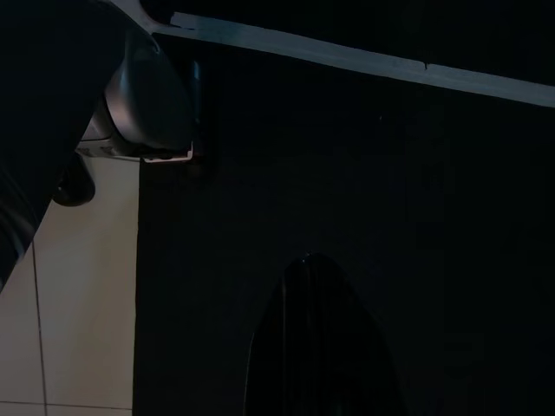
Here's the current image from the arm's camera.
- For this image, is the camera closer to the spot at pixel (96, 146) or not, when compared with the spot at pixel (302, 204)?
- Yep.
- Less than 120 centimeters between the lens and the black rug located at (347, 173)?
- Yep.
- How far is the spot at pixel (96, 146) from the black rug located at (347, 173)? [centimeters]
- Roughly 39.7 centimeters in a straight line.
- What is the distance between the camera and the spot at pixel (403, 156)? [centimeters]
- 57.9 centimeters or so.
